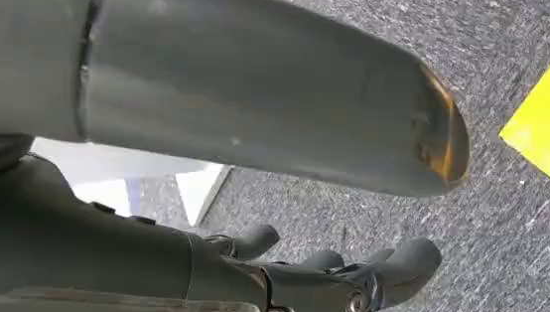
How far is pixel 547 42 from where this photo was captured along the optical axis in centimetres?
60.2

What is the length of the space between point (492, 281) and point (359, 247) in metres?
0.262

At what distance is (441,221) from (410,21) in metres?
0.413

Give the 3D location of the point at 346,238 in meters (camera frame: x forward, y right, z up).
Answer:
(0.834, 0.142, -0.162)

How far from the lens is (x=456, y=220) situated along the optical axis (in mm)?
660

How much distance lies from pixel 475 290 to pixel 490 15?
1.496 feet

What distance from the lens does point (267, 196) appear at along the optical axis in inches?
42.03

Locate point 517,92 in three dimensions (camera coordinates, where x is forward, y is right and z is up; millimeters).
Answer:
(624, 376, 98)

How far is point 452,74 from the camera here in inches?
28.80

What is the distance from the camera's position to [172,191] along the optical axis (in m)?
1.469

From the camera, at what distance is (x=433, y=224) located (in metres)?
0.691

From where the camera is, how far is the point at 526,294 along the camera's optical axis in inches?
21.72

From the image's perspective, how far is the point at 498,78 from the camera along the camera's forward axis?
65.6 cm

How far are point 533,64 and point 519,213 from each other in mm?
230

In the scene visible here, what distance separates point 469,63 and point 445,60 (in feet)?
0.170

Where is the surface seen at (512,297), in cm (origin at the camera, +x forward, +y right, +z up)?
(56.5, 32.9, -19.7)

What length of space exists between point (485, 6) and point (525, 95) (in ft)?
0.636

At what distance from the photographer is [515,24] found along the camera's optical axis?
65.1cm
